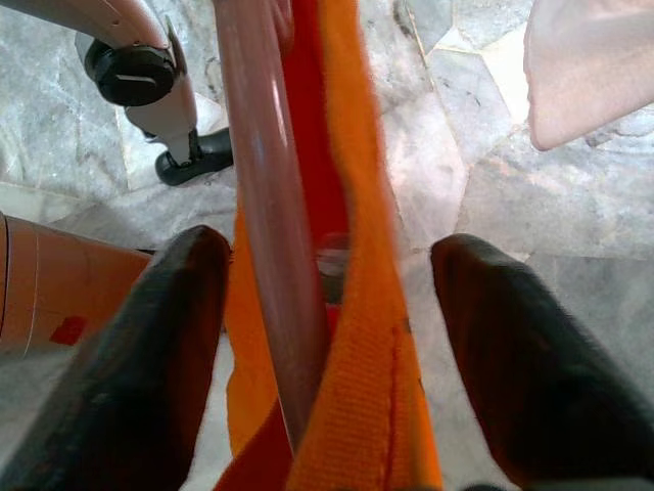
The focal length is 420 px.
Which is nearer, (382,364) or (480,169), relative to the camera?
(382,364)

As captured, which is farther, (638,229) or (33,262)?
(638,229)

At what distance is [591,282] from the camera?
0.749m

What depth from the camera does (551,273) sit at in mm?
752

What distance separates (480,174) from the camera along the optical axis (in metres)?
0.780

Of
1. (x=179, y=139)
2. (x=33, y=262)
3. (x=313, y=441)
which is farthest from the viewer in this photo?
(x=179, y=139)

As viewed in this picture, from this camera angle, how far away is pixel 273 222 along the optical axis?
76 mm

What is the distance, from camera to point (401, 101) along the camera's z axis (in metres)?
0.802

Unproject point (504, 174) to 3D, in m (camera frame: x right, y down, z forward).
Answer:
(0.332, -0.126, 0.781)

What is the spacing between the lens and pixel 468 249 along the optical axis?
0.286 ft

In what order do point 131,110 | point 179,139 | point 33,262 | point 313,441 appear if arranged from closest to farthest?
point 313,441
point 33,262
point 131,110
point 179,139

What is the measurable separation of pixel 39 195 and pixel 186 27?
16.91 inches

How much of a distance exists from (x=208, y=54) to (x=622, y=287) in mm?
891

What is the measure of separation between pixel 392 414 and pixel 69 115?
3.047ft

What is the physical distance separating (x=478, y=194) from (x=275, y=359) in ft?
2.513

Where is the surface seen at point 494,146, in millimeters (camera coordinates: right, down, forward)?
(317, -180, 790)

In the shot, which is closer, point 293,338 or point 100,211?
point 293,338

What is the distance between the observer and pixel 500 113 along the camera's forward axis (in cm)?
80.3

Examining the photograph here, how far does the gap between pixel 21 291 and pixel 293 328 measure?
0.685 ft

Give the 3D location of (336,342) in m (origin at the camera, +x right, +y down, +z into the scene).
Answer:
(0.001, 0.017, 0.068)

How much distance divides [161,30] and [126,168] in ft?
1.391

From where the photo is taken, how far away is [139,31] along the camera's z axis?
1.262ft

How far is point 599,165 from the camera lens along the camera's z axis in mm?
789
